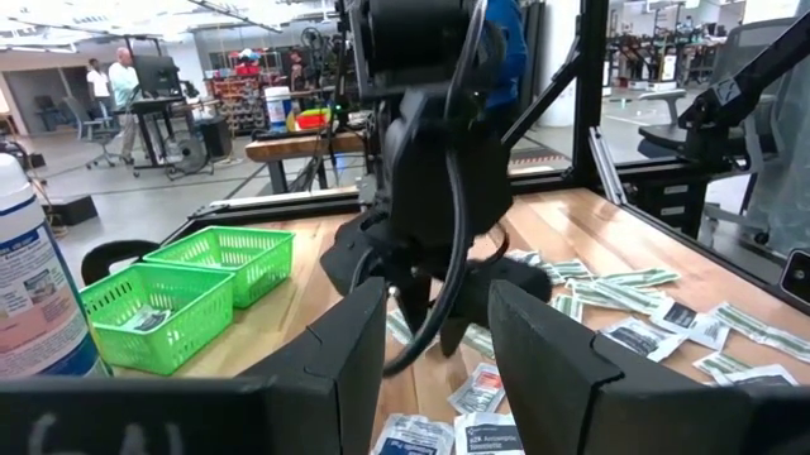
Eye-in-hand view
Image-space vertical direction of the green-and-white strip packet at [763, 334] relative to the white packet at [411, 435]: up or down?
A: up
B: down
A
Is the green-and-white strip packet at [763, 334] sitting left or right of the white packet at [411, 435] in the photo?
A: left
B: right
B
